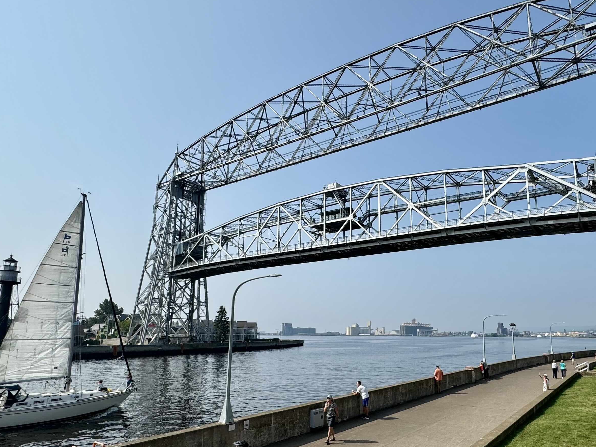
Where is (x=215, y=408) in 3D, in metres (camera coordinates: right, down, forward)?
(-5.76, 13.52, 30.36)

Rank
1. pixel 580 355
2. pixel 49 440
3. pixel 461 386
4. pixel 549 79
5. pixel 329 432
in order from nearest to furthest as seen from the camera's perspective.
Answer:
pixel 329 432, pixel 49 440, pixel 461 386, pixel 549 79, pixel 580 355

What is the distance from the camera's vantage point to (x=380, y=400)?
19146mm

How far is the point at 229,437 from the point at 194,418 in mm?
16710

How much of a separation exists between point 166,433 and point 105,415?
19.4 meters

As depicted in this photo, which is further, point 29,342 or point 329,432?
point 29,342

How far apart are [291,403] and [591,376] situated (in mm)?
22319

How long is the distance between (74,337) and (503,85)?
4869 cm

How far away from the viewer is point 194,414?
2840cm

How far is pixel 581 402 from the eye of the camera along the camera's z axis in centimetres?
1881

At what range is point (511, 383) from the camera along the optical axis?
1068 inches

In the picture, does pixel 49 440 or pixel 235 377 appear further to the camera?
pixel 235 377

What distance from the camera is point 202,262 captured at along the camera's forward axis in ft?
259

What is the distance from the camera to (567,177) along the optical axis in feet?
138

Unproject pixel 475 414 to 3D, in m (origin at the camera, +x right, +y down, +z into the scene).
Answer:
(7.72, 8.34, 17.19)

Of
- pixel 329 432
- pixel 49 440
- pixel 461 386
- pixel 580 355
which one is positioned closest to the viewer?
pixel 329 432

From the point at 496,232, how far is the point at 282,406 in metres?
31.5

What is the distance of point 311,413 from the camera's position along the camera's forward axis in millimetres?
15188

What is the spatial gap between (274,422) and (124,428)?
15.2 m

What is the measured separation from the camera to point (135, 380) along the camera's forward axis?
4645 cm

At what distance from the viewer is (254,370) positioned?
195 feet

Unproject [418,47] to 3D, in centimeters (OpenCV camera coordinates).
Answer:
(1471, -2045, 5223)

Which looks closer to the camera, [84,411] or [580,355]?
[84,411]
